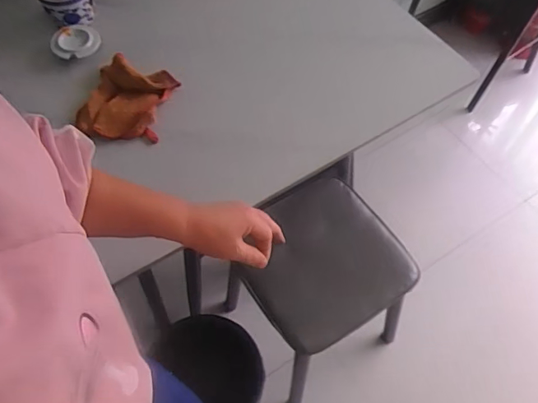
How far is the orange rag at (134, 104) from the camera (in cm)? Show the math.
Opposite edges: (122, 54), (89, 136)
Physical span ≈ 14.2 cm
Span in pixels = √((122 - 89)² + (136 - 54)²) = 88 px
Focal length ≈ 490 px
Distance from the camera = focal length × physical span / span in pixels = 490 × 14.2 / 88 = 79.1 cm
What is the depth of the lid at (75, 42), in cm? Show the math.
Opposite edges: (50, 44), (101, 39)
Physical span ≈ 9.0 cm
Span in pixels = √((101 - 50)² + (44 - 39)²) = 51 px
Distance from the camera = focal length × physical span / span in pixels = 490 × 9.0 / 51 = 86.5 cm
